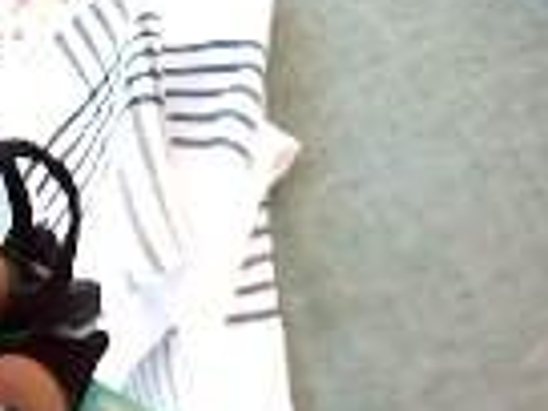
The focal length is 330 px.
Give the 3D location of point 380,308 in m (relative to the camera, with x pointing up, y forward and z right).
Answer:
(-0.038, 0.114, 0.039)

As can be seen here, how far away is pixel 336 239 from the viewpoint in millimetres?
130

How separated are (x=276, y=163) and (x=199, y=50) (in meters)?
0.077

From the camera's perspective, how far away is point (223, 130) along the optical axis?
0.139 metres

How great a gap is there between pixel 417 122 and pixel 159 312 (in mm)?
144

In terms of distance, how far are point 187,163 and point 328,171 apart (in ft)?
0.205

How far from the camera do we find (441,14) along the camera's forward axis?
0.136m

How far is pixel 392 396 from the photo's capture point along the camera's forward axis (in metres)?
0.102

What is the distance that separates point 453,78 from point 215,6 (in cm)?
12.9

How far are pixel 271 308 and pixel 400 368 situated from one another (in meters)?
0.057

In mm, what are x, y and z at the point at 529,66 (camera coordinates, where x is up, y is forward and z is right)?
(69, 109, 107)

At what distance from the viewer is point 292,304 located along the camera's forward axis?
131mm

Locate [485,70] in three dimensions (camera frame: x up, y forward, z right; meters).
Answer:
(0.064, 0.118, 0.087)

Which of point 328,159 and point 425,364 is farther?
point 328,159

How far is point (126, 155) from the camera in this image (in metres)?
0.120

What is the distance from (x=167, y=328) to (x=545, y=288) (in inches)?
6.61

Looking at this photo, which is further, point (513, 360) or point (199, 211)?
point (199, 211)

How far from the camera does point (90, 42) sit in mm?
154

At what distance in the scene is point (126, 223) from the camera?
0.376 ft

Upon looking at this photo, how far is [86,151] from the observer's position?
0.589 feet
